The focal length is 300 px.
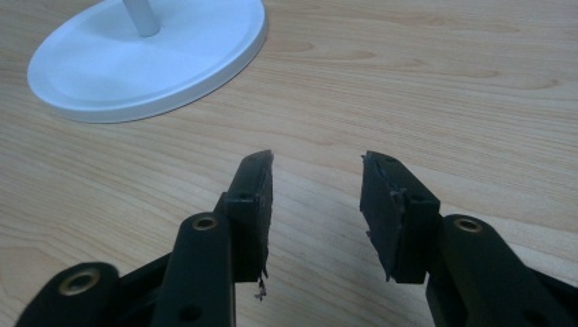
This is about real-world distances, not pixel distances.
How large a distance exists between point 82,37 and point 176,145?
0.18 metres

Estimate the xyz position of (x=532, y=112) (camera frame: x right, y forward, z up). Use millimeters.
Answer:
(146, 176, 30)

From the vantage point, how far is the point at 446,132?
0.17 m

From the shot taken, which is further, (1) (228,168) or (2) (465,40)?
(2) (465,40)

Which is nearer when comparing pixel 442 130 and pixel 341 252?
pixel 341 252

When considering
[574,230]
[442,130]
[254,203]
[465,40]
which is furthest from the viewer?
[465,40]

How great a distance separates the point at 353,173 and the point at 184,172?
0.10 m

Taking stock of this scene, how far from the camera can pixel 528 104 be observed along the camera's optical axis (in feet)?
0.59

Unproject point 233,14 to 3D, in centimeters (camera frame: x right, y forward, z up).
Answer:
(-4.9, 26.6, 13.4)

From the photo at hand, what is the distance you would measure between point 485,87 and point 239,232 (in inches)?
7.71

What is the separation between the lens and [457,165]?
0.16 metres

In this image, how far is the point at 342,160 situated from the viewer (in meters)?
0.17

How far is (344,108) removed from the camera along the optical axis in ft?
0.64

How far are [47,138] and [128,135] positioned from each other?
0.211 feet

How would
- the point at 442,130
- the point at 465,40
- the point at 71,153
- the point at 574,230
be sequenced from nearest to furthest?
the point at 574,230
the point at 442,130
the point at 71,153
the point at 465,40

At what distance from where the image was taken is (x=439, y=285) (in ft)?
0.22

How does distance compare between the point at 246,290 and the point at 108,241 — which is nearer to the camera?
the point at 246,290

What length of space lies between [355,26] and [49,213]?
258 mm

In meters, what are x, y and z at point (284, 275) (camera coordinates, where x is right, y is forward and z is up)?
(-0.002, 0.136, -0.052)

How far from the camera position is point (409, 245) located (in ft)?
0.25

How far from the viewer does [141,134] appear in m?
0.20

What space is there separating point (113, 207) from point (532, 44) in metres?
0.30

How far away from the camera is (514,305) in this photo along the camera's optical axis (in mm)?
48
